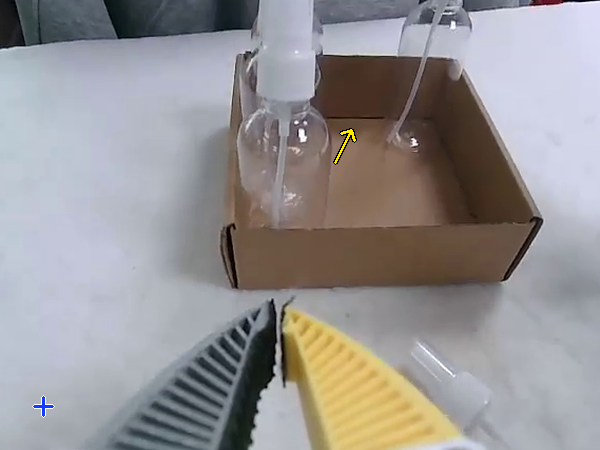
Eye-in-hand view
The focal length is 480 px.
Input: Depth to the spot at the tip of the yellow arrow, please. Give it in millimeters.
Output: 376
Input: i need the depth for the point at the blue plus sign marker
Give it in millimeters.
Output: 237
